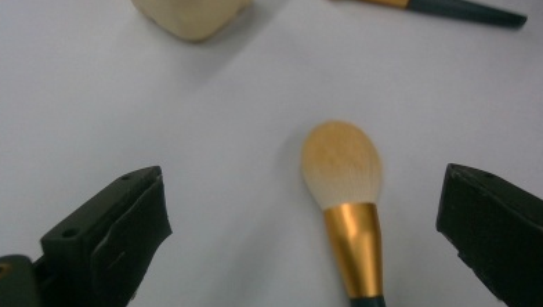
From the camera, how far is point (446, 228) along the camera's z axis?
0.088 meters

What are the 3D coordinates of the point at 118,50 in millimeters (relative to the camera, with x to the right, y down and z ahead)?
(-119, -80, 233)

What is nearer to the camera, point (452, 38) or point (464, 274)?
point (464, 274)

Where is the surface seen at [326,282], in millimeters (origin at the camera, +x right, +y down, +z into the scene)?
(30, 70, 161)

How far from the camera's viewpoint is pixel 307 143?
17.1 cm

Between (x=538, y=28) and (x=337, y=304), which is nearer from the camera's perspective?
(x=337, y=304)

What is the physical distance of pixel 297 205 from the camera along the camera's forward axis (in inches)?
7.07

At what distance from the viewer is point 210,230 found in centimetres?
17.2

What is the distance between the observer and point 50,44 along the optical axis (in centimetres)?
23.4

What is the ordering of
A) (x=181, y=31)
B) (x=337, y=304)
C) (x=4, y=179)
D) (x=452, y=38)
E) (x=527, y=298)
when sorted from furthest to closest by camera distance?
1. (x=452, y=38)
2. (x=181, y=31)
3. (x=4, y=179)
4. (x=337, y=304)
5. (x=527, y=298)

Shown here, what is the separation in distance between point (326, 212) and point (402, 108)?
105 mm

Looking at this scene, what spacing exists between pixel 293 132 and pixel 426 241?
0.340 ft

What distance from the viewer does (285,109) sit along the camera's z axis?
0.210 metres

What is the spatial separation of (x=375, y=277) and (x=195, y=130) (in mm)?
139

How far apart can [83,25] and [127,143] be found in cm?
12.3

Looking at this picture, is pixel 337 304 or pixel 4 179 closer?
pixel 337 304

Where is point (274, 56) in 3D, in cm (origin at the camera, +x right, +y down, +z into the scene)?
(0.2, -7.5, 23.3)

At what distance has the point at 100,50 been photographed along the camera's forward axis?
0.232m

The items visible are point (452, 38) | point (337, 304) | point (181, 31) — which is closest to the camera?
point (337, 304)

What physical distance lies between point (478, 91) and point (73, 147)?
0.287 m

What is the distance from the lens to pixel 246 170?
0.621ft

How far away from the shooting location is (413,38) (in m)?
0.244

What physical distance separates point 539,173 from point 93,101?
0.304 meters
